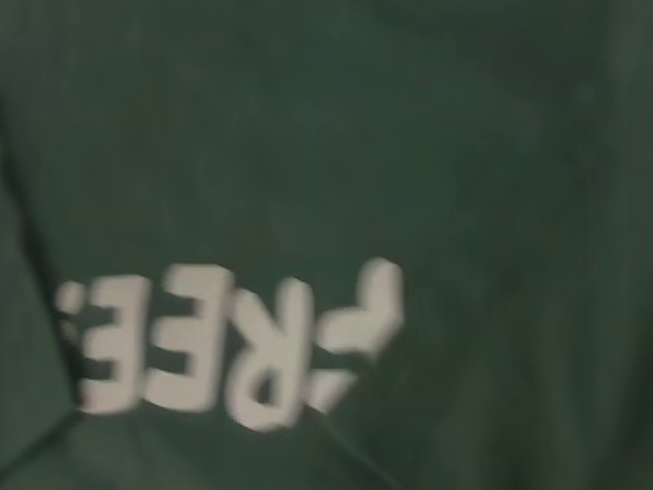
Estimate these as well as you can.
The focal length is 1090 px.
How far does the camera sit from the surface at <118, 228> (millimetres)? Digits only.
442

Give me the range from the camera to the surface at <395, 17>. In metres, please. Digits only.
0.373

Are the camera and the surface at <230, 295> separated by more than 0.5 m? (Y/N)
N

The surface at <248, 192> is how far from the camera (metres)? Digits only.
0.398

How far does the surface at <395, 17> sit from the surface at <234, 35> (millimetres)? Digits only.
77

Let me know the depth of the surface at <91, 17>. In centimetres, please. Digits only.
48.6

